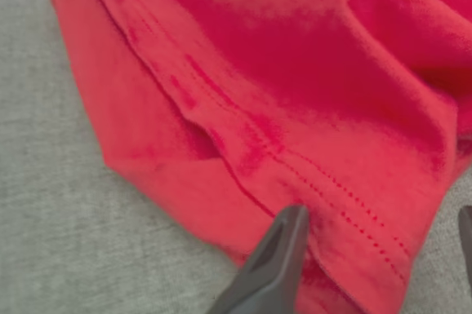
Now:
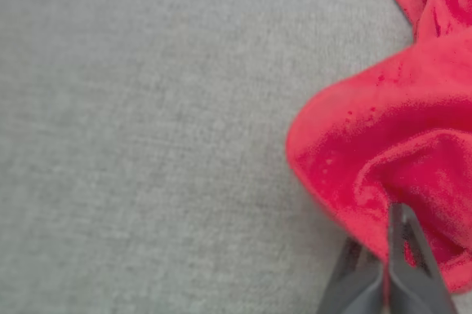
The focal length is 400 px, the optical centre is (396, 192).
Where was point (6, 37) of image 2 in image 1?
out of view
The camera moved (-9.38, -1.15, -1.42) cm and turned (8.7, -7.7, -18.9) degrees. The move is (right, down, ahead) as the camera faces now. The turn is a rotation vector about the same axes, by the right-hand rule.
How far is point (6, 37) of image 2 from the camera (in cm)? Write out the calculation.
In image 1: out of view, so can't triangulate
Estimated depth ≈ 11.8 cm
